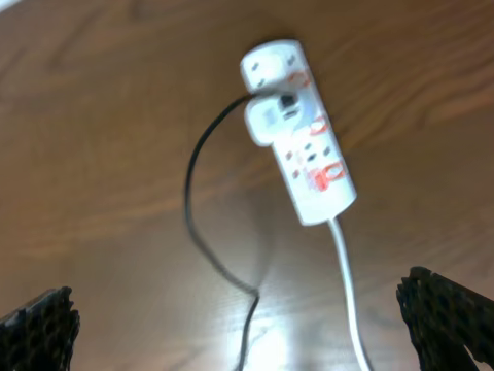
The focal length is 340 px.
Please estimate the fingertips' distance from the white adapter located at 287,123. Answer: 270 millimeters
